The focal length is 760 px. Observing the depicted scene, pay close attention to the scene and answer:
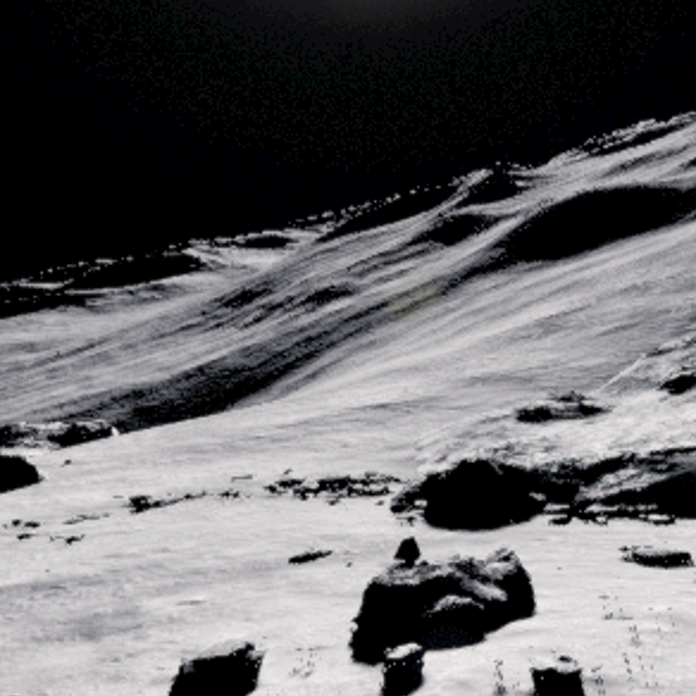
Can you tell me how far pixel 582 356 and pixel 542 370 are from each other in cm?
412

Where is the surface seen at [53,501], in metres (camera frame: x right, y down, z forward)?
(-13.99, 7.74, 37.77)

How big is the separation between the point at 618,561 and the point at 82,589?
1335cm

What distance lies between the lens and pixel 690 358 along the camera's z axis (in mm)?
40646

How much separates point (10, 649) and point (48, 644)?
0.88 metres

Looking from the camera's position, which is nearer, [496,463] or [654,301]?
[496,463]

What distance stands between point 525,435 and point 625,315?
4008cm

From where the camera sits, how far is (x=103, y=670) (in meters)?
13.1

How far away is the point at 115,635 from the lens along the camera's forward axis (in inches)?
598

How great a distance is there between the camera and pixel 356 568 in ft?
55.3

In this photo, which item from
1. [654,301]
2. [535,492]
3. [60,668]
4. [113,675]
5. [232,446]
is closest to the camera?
[113,675]

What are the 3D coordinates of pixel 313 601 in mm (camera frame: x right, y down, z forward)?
(-629, 4977, 14326)

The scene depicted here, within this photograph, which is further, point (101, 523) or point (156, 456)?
point (156, 456)

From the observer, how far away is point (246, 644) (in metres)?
10.7

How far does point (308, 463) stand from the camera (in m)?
40.4

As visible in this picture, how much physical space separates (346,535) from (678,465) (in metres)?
10.8

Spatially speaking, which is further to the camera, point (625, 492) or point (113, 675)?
point (625, 492)

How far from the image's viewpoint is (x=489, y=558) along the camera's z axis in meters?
12.5

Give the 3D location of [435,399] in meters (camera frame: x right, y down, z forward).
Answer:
(6.59, 4.11, 55.54)

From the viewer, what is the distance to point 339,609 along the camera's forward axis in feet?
44.0

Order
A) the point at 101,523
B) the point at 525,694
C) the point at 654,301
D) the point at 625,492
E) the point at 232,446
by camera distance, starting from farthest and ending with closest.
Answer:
the point at 654,301 → the point at 232,446 → the point at 101,523 → the point at 625,492 → the point at 525,694

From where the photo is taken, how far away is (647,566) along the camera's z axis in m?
14.2

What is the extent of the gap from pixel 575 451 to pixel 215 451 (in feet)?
86.8
